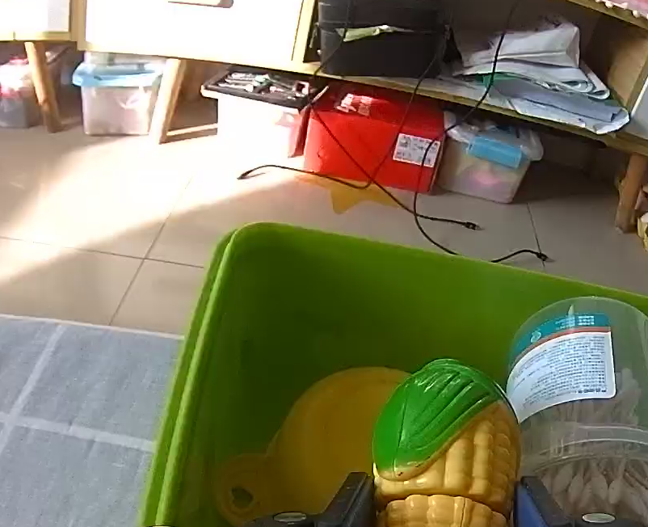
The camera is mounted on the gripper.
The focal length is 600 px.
So how far away from us is point (x=61, y=122) in this picture? Tell me briefly.
107.9 centimeters or so.

Please tell me the depth of point (x=276, y=13) as seen from the camera. Tell me briefly.
It's about 88.3 centimeters away.

What distance separates point (x=110, y=422) from the camera? Tell me briefly.
Its depth is about 22.2 centimeters.

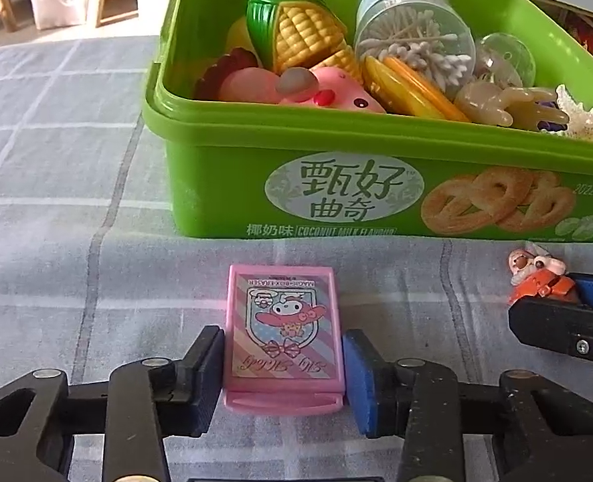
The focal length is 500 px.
So how far away from us is point (x=41, y=402) in this picture? Tell me briefly.
8.0 centimeters or so.

Please tell me the depth of point (x=399, y=291) as seen from the camera. Tell me briefly.
It's about 19.4 centimeters away.

What distance separates point (x=332, y=194) from the camera? Tell me briefly.
Its depth is about 18.6 centimeters.

